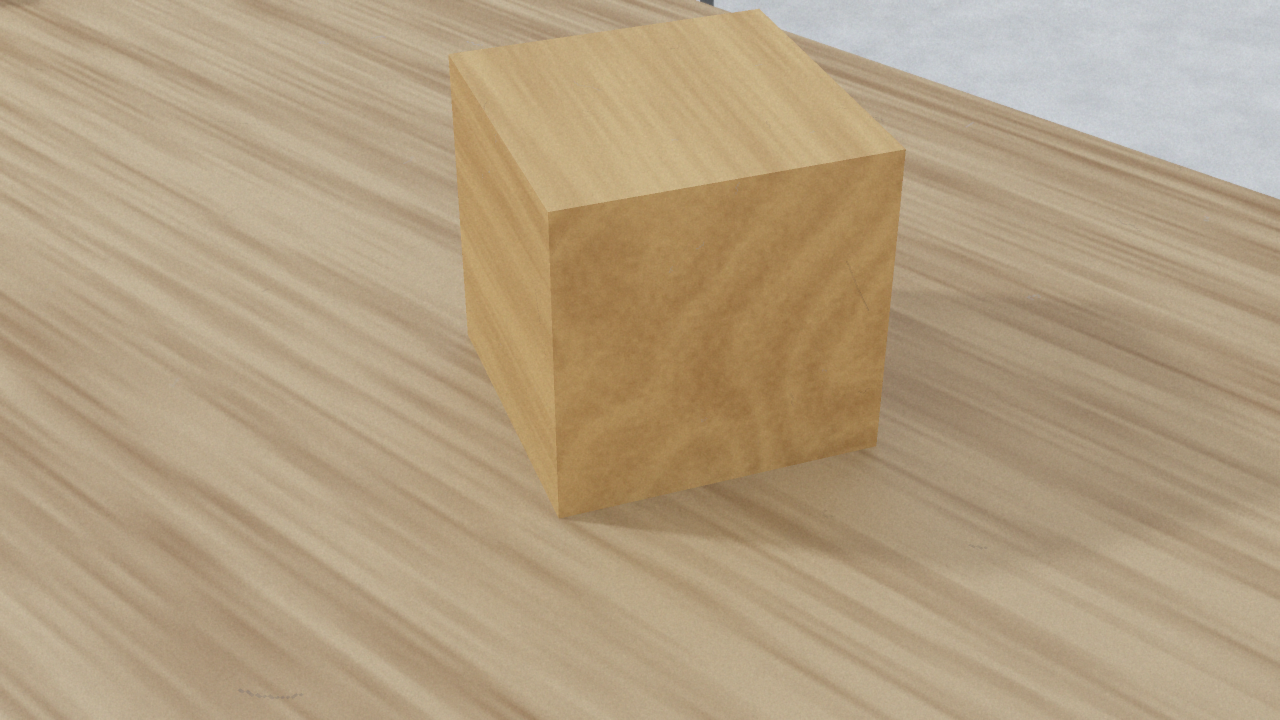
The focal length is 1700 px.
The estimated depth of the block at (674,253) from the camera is 26.6cm.
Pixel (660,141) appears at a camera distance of 27.3cm.
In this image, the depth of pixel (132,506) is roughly 29.1cm.
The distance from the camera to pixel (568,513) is 28.8cm.
